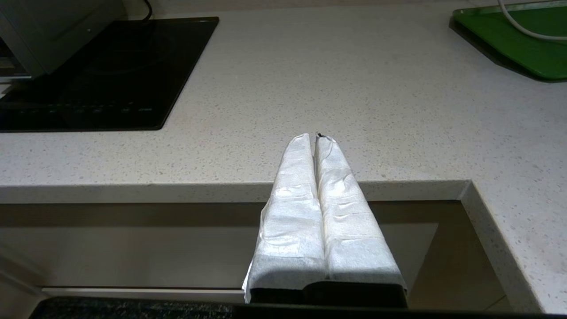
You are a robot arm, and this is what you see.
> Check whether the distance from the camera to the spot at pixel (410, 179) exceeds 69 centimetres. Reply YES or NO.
NO
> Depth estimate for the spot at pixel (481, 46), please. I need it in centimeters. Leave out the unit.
54.0
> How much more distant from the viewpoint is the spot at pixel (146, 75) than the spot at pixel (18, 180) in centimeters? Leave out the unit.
16.2
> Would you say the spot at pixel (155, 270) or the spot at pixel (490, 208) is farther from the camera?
spot at pixel (155, 270)
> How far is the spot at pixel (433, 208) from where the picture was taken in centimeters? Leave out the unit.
34.9
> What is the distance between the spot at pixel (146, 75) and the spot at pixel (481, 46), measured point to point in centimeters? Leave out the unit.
62.4
